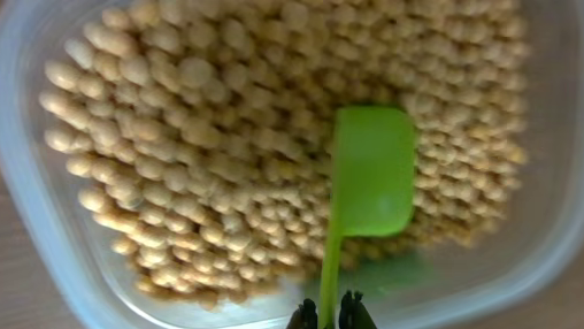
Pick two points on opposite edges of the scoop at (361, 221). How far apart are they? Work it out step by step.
Real size ~ 2.3 cm
Edges: (329, 218), (404, 225)
Size in the image = sqrt((404 - 329)**2 + (225 - 218)**2) = 75 px
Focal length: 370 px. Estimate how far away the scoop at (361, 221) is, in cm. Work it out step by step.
Depth = focal length * real size / size in the image = 370 * 2.3 / 75 = 11.3 cm
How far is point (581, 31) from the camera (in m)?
0.173
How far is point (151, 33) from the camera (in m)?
0.092
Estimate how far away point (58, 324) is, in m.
0.178
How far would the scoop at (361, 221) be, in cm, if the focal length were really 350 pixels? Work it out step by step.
Depth = focal length * real size / size in the image = 350 * 2.3 / 75 = 10.7 cm
